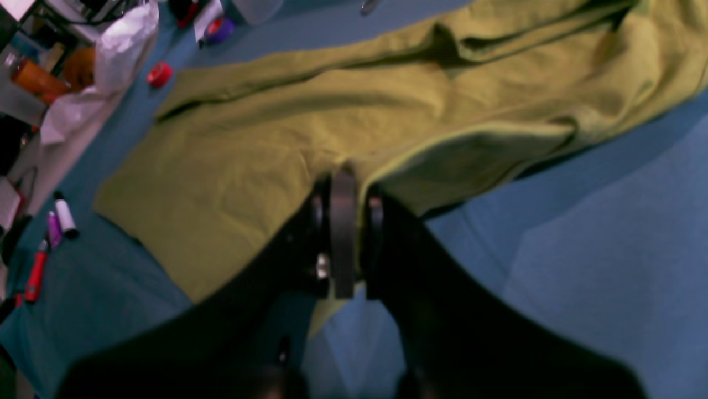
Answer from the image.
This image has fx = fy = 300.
Q1. Judge whether the point at column 398, row 15 lies more than 600 mm away from the camera.
A1. no

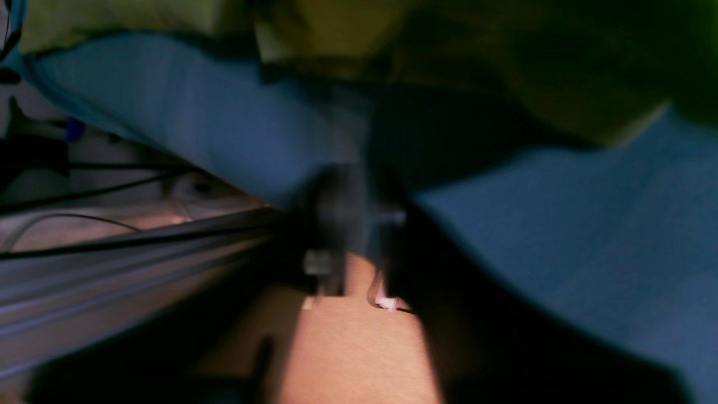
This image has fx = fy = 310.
Q2. Judge whether the point at column 679, row 122 lies more than 40 mm away from the camera.
A2. yes

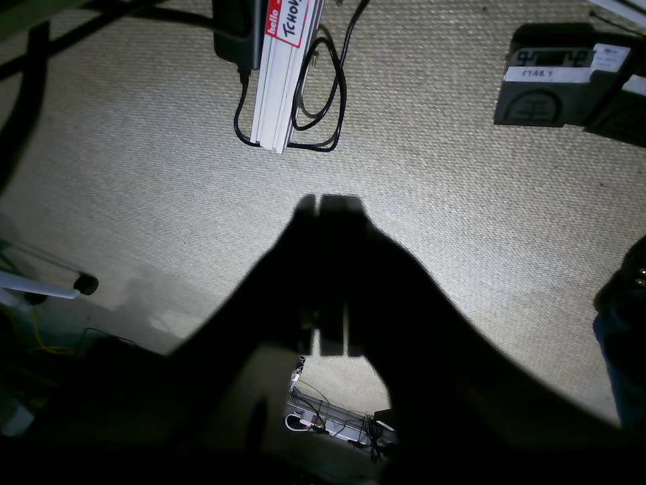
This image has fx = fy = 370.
Q3. Judge whether the point at column 535, row 232 lies more than 2000 mm away from the camera.
A3. no

